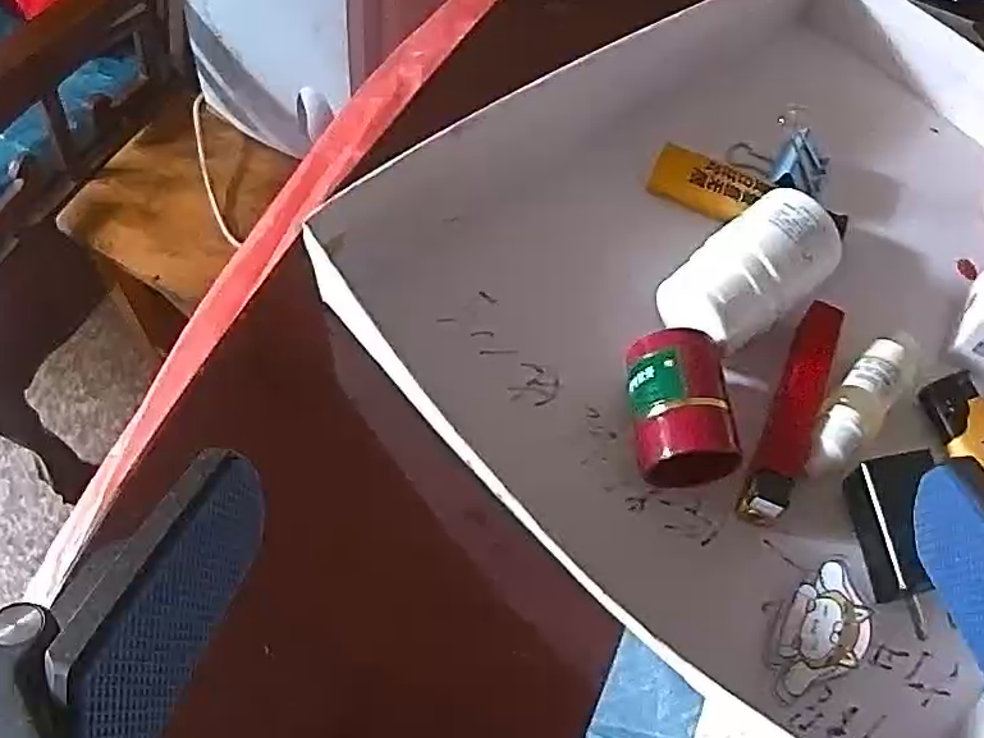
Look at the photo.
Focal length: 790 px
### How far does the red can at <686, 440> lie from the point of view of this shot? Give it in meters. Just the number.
0.210

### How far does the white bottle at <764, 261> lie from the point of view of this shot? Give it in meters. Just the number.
0.244

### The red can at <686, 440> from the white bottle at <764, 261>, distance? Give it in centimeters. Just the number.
6.6

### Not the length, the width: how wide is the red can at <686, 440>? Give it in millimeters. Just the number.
28

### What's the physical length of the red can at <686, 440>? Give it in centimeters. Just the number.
4.6

